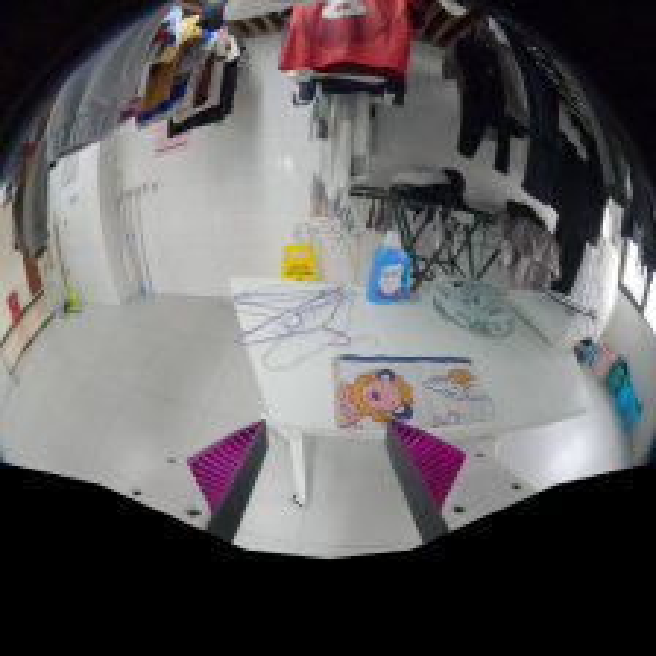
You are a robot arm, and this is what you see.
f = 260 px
Prompt: Work out how far the white worktop near x=297, y=385 is from the camera's viewpoint. Use meters.
Response: It's roughly 0.499 metres from the lens.

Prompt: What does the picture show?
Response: A gripper faces a white table holding hangers, a blue bottle and a cartoon lion pouch or cloth, in a tiled room with clothes hanging all around.

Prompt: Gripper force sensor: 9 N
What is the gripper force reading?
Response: 9 N

Prompt: For the log: distance between the rack near x=440, y=212 and the point near x=411, y=390 (meters)?
Response: Roughly 1.117 metres in a straight line.

Prompt: Now find how far the white worktop near x=297, y=385 is from the spot at pixel x=443, y=338. Use meters.
Response: Estimated: 0.429 metres.

Prompt: How far off is the spot at pixel x=209, y=235 from the blue bottle near x=390, y=273 (meters)?
Response: Just about 1.722 metres.

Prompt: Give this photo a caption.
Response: A robot gripper at a white table in a laundry room.

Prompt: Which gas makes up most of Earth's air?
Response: Nitrogen

